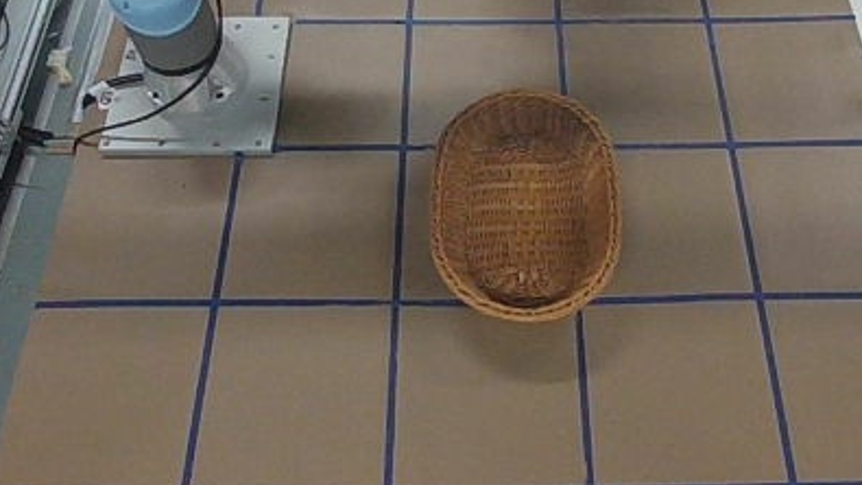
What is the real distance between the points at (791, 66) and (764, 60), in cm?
4.0
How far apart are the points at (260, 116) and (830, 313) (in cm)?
83.8
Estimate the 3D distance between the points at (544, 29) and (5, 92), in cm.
150.2
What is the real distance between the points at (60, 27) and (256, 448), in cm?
178.1
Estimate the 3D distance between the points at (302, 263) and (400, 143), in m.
0.228
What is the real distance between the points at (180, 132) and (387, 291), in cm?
40.3
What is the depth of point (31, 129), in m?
2.133
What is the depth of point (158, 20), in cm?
103.0
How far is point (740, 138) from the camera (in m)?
1.184
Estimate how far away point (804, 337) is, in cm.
103.2
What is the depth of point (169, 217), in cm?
112.3
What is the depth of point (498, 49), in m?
1.269
